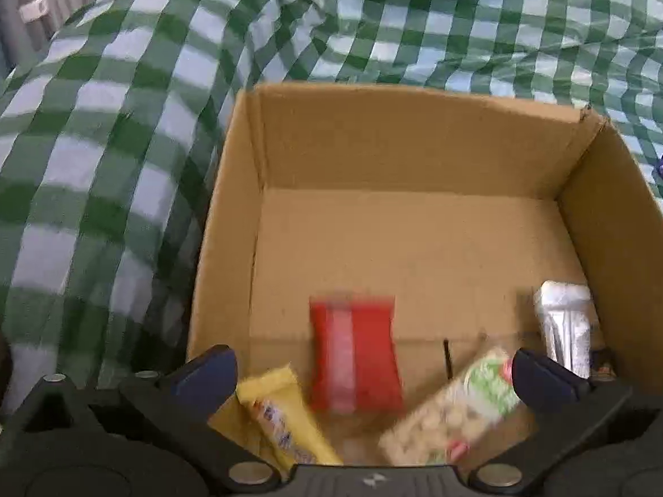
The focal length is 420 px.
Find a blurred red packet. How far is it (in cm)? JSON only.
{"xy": [353, 357], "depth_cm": 26.1}
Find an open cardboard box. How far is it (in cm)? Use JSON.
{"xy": [412, 135], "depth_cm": 30.7}
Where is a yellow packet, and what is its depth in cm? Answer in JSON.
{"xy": [281, 419], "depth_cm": 21.6}
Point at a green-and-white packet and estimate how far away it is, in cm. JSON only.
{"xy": [455, 408], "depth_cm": 23.3}
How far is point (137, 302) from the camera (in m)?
0.199
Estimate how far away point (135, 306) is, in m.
0.196
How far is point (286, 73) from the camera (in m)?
0.442
